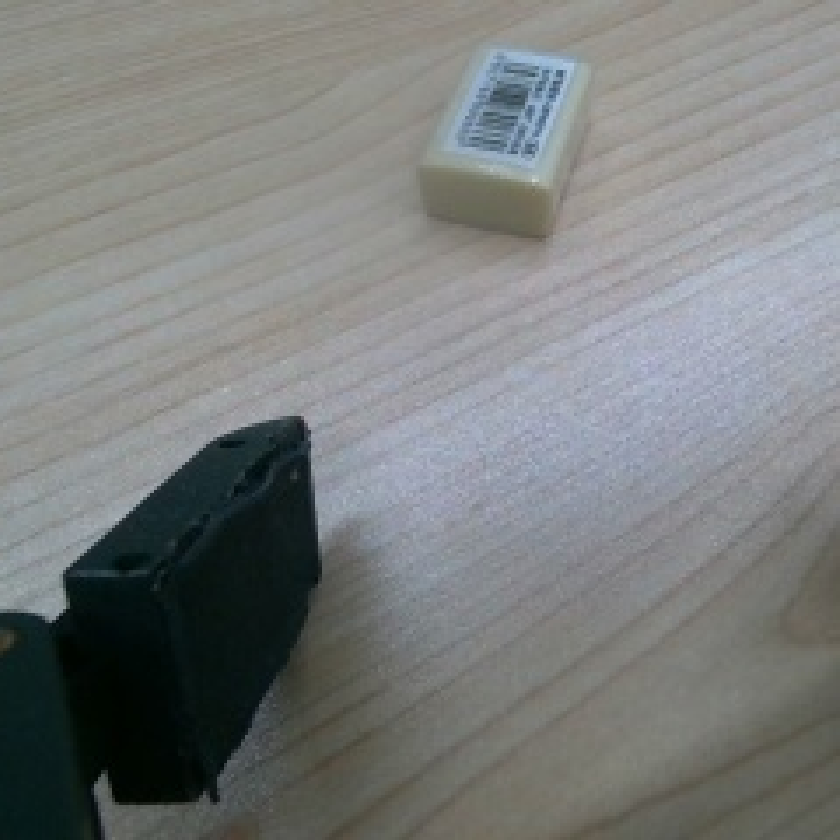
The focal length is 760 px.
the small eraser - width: 2 cm.
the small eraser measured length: 3 cm.
